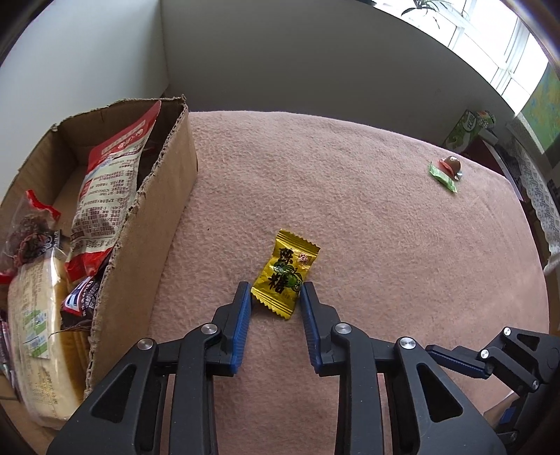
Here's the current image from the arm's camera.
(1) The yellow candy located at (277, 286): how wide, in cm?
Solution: approx. 2.2 centimetres
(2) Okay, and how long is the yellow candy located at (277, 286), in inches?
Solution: approx. 1.7 inches
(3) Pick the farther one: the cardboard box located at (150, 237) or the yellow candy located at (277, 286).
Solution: the yellow candy
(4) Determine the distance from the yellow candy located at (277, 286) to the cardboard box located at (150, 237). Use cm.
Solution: approx. 7.0 centimetres
